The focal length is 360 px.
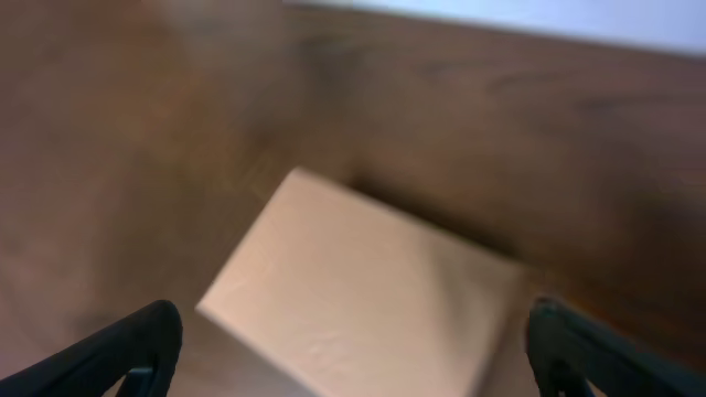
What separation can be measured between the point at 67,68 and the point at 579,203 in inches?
33.99

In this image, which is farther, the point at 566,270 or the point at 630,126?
the point at 630,126

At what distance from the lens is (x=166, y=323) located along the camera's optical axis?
0.301ft

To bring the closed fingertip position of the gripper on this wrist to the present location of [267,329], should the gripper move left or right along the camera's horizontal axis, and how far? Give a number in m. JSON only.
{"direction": "left", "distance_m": 0.059}

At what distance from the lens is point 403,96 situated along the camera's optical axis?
0.462 metres

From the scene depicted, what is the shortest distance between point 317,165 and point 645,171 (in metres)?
0.346

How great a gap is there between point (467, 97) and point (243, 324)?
14.08 inches

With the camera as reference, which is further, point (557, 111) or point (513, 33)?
point (513, 33)

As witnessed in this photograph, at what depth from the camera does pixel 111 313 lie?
0.407 m

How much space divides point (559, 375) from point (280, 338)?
0.675ft

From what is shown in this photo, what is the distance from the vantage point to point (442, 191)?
15.31 inches

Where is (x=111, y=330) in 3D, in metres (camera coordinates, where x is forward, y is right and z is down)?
(0.076, -0.051, 0.029)

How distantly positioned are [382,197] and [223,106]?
289 mm

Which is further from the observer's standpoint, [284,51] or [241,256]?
[284,51]

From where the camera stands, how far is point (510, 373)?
0.299m

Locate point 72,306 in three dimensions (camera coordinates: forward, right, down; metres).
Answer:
(0.423, -0.332, 0.130)

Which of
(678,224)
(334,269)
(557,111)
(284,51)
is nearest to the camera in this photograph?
(334,269)

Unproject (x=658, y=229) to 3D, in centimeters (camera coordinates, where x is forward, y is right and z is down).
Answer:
(32.5, 28.3, 3.0)

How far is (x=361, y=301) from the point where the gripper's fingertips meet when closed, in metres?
0.160

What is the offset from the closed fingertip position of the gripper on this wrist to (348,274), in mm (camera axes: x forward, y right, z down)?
(166, -1, 21)

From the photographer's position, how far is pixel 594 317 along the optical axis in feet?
0.998

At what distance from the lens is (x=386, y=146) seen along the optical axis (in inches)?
16.99

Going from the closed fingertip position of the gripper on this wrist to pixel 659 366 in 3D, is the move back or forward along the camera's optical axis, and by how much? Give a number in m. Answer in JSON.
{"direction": "back", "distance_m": 0.034}

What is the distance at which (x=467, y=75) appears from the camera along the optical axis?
456 millimetres

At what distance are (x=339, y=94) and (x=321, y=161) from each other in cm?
10.9

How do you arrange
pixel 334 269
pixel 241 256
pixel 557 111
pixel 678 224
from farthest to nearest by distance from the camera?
pixel 557 111, pixel 678 224, pixel 241 256, pixel 334 269

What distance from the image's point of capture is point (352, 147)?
441 millimetres
